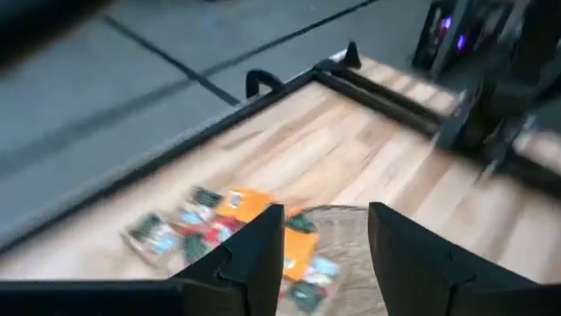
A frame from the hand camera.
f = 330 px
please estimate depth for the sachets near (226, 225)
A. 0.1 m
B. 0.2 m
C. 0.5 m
C. 0.5 m
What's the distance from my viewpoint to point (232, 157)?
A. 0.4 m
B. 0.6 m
B. 0.6 m
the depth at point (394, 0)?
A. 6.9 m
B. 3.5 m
B. 3.5 m
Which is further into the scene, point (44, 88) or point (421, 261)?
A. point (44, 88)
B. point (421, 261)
A. point (44, 88)
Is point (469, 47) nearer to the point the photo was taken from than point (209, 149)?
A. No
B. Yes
A. No
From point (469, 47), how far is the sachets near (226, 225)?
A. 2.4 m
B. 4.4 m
A. 2.4 m
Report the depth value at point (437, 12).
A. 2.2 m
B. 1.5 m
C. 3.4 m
A. 2.2 m
